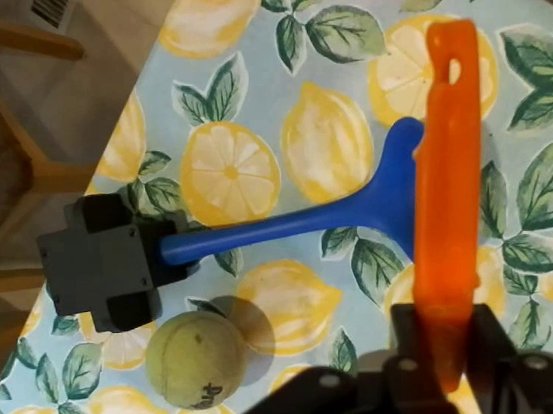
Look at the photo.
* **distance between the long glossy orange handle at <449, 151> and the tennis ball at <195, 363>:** 25.1 centimeters.
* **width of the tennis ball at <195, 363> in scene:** 6.3 centimeters.
